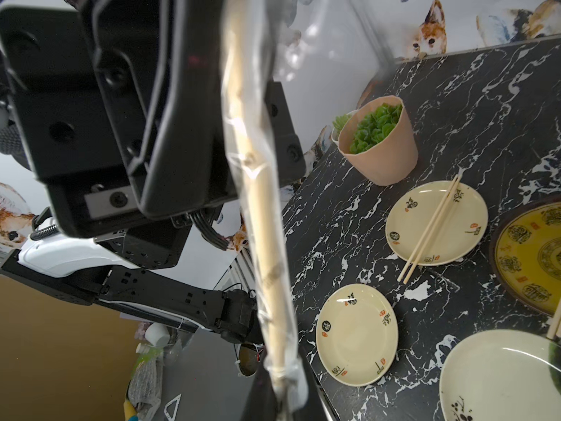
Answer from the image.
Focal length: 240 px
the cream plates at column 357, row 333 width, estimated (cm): 14.7
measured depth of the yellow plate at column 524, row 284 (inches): 11.5
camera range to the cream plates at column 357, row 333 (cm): 41.3
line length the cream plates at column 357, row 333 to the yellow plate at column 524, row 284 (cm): 23.3
